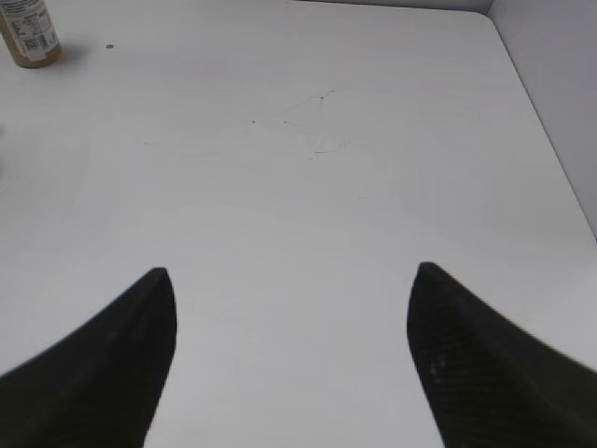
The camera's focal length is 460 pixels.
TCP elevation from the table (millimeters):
207
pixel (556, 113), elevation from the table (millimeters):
22
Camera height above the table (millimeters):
317
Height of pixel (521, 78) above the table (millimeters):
0
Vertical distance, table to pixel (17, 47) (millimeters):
23
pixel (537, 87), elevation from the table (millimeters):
16
